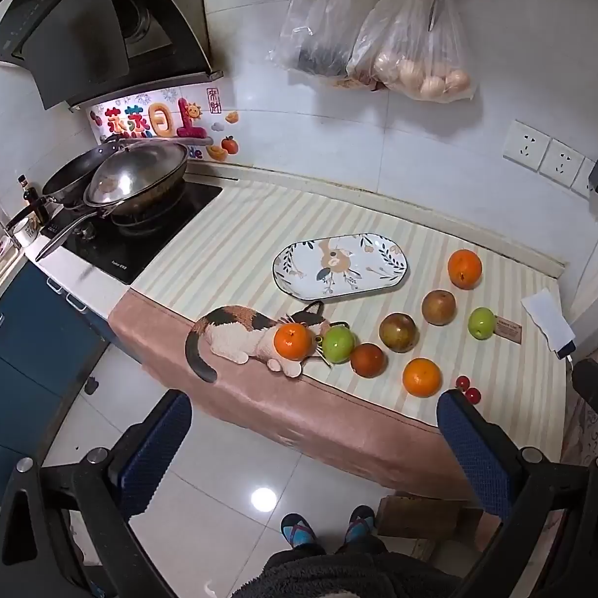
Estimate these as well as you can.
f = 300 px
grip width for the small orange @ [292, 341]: 6.5 cm
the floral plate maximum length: 28.0 cm
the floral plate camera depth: 63.1 cm
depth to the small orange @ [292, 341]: 48.7 cm
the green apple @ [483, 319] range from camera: 50.1 cm
